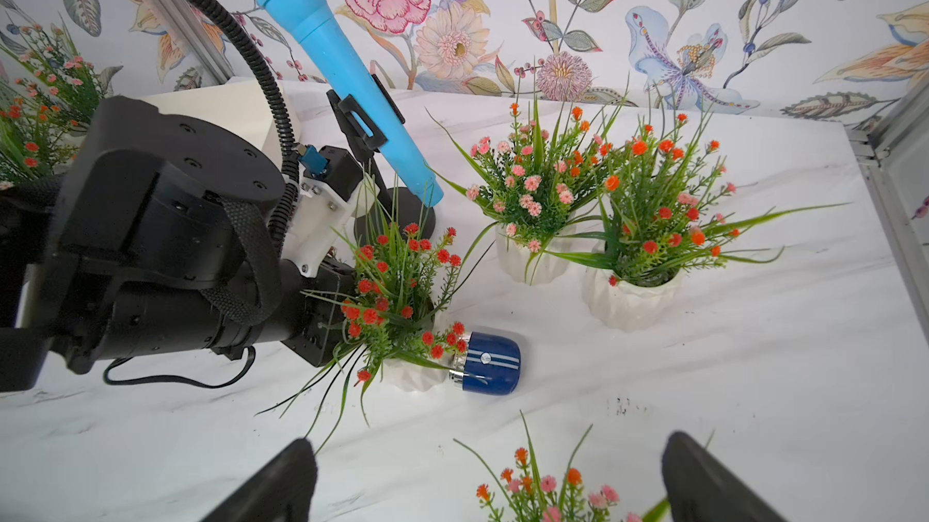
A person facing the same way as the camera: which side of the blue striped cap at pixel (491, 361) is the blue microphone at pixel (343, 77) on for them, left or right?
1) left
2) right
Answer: 1
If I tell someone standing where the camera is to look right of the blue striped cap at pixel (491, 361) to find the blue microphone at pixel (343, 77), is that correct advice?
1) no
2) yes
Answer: 1
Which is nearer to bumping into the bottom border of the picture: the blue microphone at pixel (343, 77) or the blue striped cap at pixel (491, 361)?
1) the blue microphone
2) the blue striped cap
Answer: 2
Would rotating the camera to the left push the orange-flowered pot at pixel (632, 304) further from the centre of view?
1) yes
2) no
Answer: 1
